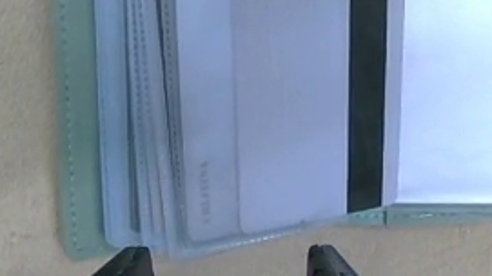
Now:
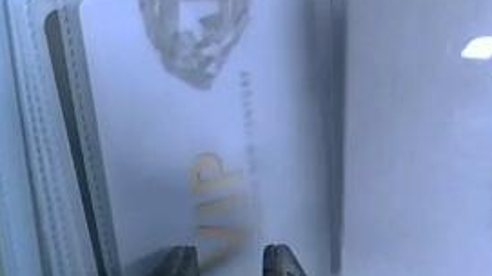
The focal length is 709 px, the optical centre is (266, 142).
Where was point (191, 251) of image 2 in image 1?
on the gripper
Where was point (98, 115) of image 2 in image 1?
[182, 17]
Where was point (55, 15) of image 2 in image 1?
out of view
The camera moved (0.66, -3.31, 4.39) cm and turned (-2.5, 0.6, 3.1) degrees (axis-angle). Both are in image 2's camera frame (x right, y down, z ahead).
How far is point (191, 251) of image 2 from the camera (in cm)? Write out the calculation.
Match in image 1: it moves with the camera, so can't triangulate
Estimated depth: about 13.7 cm
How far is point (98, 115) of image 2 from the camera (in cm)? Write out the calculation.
Match in image 1: (182, 17)
Lens distortion: small
With the camera's turn undone = (182, 17) rotated by (2.5, -0.6, -3.1) degrees = (166, -10)
Shift in y = -10 - 115 = -125 px
Pixels from centre = -10 - 142 = -152 px
Depth = (focal length * move down - pixels from centre * move ahead) / shift = (709 * (-3.31) - (-152) * 4.39) / (-125) = (-2346.79 - (-667.28)) / (-125) = -1679.51 / (-125) = 13.4 cm
